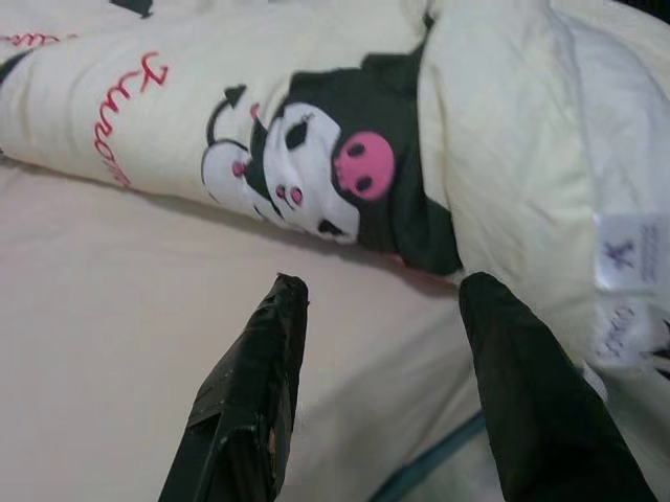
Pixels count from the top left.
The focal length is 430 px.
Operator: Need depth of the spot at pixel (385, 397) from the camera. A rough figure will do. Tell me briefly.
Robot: Seen from the camera, the spot at pixel (385, 397) lies at a depth of 30cm.
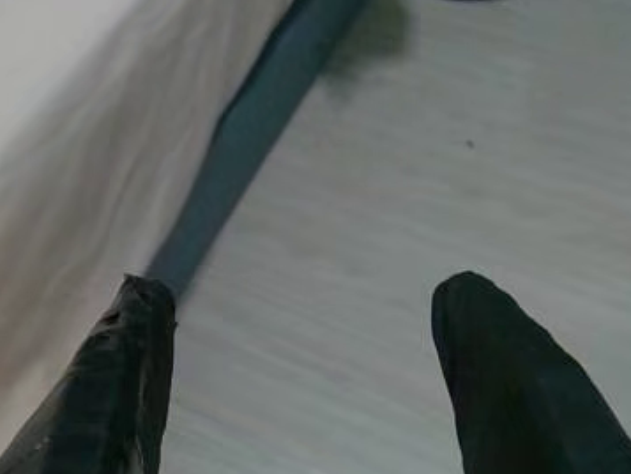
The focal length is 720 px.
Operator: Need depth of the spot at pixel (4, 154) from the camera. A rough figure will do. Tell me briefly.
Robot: Seen from the camera, the spot at pixel (4, 154) lies at a depth of 55cm.
